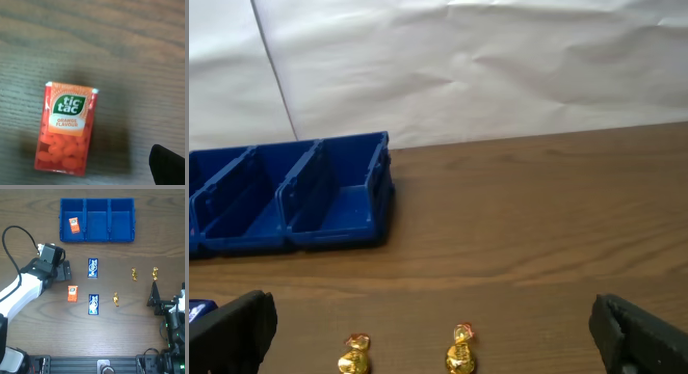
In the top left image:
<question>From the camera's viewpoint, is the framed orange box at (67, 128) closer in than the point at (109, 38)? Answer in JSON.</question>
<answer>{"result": true}</answer>
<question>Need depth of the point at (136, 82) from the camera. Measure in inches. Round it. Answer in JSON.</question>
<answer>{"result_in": 6}</answer>
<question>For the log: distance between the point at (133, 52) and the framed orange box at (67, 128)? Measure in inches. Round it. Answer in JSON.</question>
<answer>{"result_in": 3}</answer>
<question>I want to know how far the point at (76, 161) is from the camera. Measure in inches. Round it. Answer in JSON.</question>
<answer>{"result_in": 5}</answer>
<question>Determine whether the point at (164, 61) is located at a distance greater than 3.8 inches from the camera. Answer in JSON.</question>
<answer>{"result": true}</answer>
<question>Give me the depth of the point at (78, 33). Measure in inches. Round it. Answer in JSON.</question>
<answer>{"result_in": 5}</answer>
